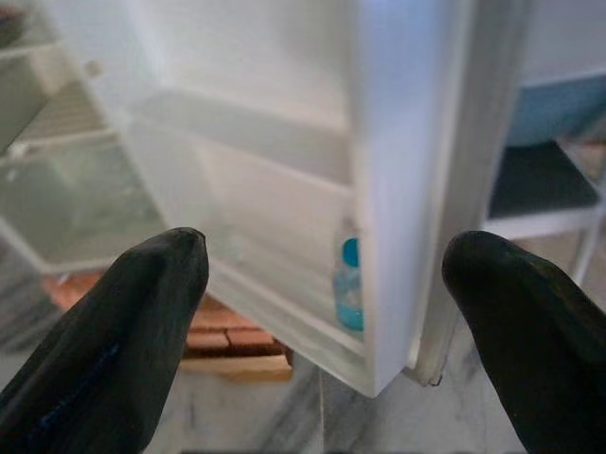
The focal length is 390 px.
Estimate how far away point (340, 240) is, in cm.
47.0
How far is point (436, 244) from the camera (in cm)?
34.0
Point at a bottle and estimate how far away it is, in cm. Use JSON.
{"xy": [346, 278], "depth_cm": 45.2}
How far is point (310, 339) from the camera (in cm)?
51.5
